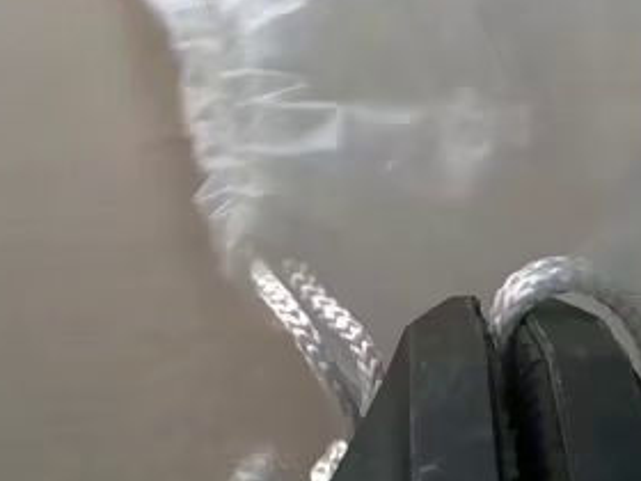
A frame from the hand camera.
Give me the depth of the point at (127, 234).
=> Approximately 6.7 inches.
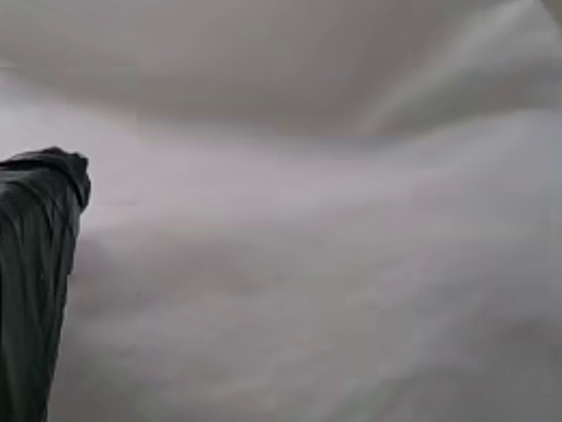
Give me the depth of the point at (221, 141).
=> Approximately 7.7 inches.
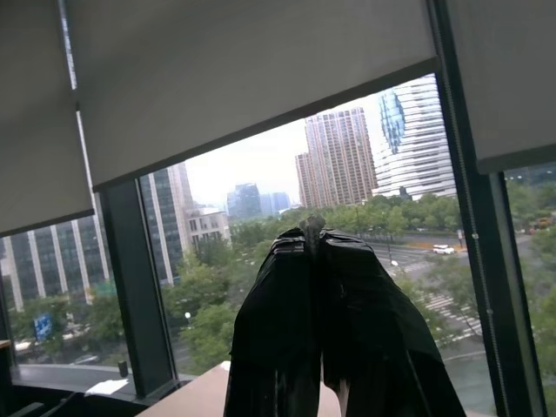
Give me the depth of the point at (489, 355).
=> Approximately 23.9 inches.
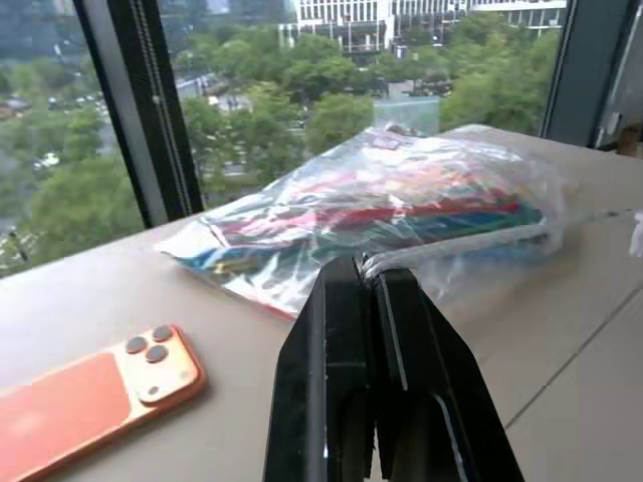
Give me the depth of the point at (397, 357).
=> Approximately 2.5 inches.
